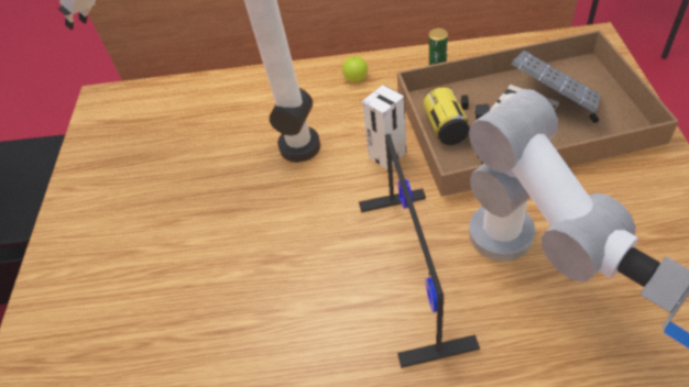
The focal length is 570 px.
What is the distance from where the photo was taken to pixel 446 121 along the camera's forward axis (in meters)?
1.421

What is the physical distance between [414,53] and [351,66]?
232 millimetres

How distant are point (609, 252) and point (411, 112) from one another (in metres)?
0.706

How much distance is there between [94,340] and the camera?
48.36 inches

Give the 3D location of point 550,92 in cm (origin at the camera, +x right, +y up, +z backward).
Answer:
(57.2, 27.9, -156.3)

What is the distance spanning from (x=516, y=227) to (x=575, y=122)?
45.3cm

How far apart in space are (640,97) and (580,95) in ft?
0.597

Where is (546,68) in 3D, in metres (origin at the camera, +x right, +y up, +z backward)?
(0.538, 0.333, -1.505)

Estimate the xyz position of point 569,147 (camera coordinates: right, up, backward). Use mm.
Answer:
(534, 109, -1334)

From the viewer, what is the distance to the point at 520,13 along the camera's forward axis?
2.033m

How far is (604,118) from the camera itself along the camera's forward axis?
4.851ft

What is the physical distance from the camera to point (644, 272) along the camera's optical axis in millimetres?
912

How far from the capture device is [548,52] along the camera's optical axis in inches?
63.77

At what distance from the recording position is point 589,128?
1461 mm

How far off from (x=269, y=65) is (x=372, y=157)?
351mm

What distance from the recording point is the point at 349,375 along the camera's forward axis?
1.111m

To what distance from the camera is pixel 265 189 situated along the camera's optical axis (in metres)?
1.449
